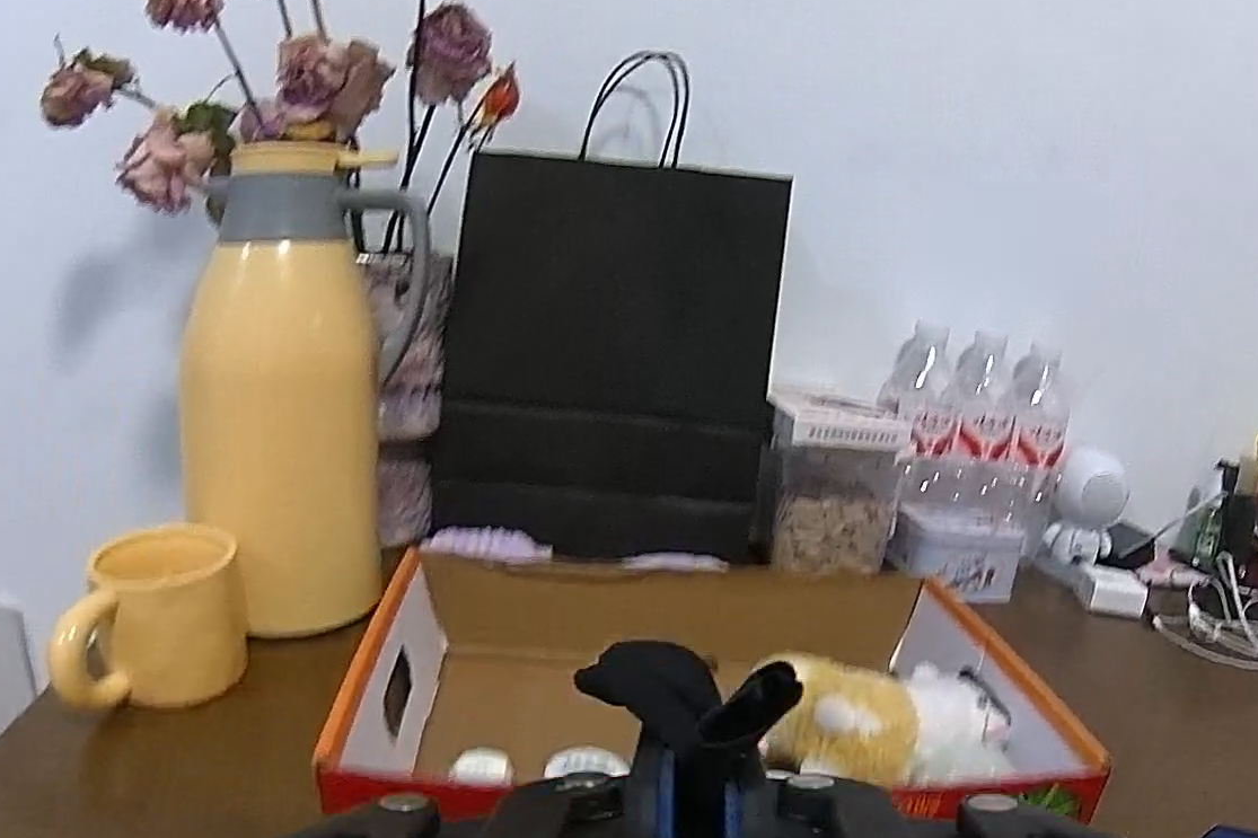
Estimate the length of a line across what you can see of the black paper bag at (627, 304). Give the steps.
Actual size ~ 24.7 cm
Endpoints: (456, 286), (774, 321)
Size in pixels = sqrt((774 - 456)**2 + (321 - 286)**2) = 320 px
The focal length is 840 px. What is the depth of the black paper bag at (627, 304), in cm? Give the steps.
Distance = focal length * actual size / size in pixels = 840 * 24.7 / 320 = 64.8 cm
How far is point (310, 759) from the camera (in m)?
0.39
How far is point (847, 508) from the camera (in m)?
0.68
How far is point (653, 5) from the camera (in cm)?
63.1
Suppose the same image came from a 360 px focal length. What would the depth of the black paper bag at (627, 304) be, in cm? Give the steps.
Distance = focal length * actual size / size in pixels = 360 * 24.7 / 320 = 27.8 cm
